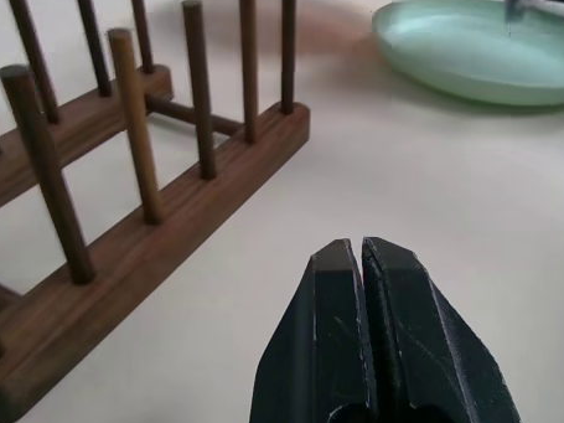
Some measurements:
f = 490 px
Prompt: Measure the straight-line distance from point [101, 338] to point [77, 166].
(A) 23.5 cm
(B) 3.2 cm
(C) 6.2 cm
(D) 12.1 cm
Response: D

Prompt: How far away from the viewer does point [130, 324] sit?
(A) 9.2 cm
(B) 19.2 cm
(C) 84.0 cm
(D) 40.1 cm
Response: B

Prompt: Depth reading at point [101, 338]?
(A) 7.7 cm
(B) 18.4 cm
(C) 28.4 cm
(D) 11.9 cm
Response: B

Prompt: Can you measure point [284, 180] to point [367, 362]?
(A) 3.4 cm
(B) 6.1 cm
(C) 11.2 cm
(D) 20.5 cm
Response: D

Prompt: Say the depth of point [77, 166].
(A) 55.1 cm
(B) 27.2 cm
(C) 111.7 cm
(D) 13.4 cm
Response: B

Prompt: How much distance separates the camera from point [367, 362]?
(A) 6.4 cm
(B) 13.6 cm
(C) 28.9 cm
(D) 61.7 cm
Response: A

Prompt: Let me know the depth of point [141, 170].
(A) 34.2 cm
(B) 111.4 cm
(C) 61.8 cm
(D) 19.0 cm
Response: D

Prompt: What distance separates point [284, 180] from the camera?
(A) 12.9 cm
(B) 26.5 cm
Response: B

